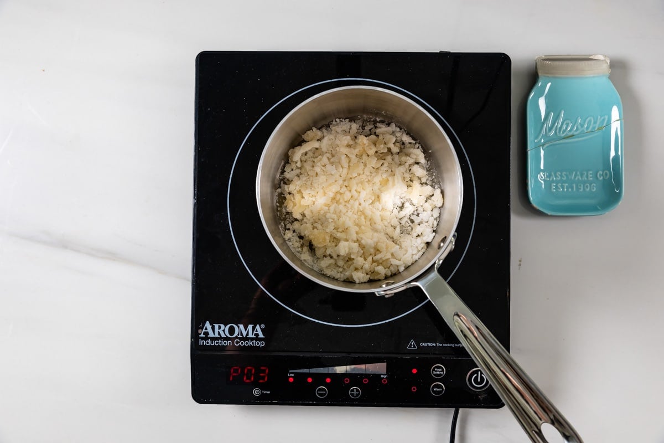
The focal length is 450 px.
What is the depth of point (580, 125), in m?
0.56
